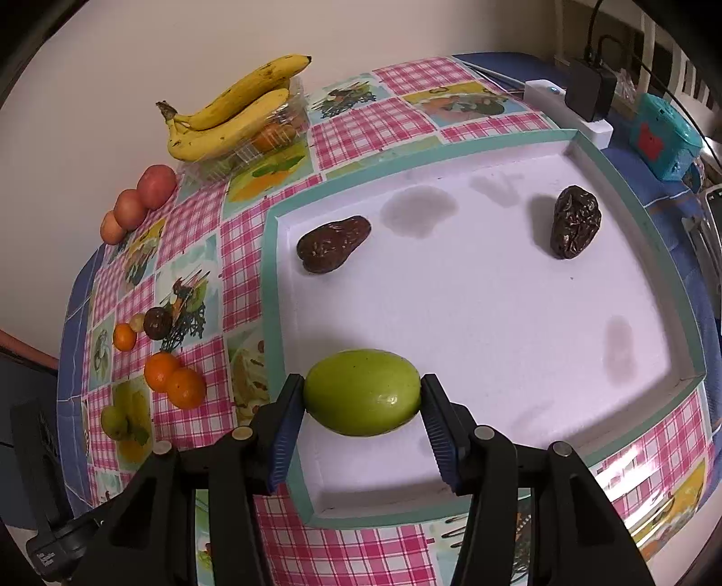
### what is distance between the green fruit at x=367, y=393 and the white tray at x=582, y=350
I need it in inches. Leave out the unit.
5.6

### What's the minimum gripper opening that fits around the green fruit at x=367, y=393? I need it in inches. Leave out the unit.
1.8

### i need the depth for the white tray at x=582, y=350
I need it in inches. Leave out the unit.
5.2

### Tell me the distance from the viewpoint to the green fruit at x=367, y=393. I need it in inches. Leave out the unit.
3.9

